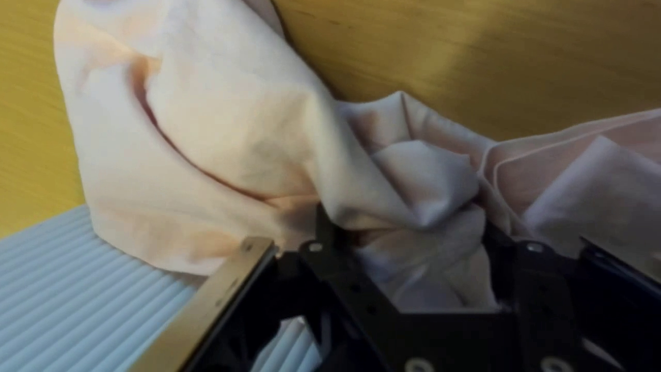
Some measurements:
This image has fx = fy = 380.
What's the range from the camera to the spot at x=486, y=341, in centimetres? 8.6 cm
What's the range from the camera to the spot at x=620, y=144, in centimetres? 12.8 cm
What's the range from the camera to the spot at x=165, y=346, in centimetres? 8.2 cm
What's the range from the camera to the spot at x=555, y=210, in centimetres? 13.8 cm
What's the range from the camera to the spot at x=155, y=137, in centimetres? 15.4 cm
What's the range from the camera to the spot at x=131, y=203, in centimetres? 17.2 cm
